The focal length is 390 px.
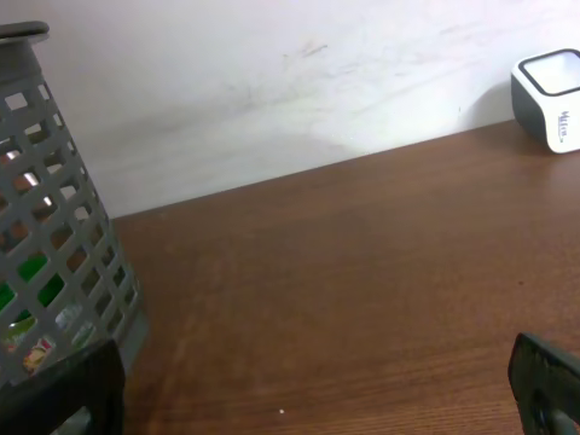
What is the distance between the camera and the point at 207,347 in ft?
1.187

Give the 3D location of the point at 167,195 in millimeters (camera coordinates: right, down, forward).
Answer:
(-211, -39, 698)

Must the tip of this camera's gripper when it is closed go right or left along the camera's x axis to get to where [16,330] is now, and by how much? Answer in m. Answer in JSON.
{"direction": "left", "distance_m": 0.178}

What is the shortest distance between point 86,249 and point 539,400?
1.077 ft

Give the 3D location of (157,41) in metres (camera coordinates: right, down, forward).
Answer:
(-0.186, -0.249, 0.569)

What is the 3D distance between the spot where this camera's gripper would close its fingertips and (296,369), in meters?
0.229

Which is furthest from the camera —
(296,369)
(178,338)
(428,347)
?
(178,338)

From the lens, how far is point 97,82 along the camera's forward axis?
2.006 ft

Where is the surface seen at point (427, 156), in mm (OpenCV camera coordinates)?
(196, -87, 546)

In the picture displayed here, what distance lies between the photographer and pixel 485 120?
56.5 cm

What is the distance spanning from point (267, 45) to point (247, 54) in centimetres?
3.3

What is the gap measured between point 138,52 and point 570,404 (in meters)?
0.639

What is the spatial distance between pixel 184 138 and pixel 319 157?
21.8 cm

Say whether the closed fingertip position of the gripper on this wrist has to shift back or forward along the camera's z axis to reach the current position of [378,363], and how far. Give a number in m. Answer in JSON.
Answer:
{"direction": "forward", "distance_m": 0.191}

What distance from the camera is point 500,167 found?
1.503 feet

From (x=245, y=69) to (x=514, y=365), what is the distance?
55.5 cm

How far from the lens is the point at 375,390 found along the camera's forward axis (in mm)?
268

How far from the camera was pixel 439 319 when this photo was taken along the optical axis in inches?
11.82

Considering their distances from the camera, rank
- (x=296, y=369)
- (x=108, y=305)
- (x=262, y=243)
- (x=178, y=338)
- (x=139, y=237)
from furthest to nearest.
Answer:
(x=139, y=237) > (x=262, y=243) > (x=178, y=338) > (x=108, y=305) > (x=296, y=369)

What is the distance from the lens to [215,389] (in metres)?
0.317

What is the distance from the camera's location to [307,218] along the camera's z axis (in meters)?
0.507

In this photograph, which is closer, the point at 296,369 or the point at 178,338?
the point at 296,369

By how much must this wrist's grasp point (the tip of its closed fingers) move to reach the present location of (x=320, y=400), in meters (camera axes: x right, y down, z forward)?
(0.016, 0.096, 0.181)

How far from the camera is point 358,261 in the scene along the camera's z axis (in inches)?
15.60

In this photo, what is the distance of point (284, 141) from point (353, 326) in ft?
1.214

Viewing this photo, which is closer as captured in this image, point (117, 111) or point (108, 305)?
point (108, 305)

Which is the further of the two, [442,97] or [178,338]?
[442,97]
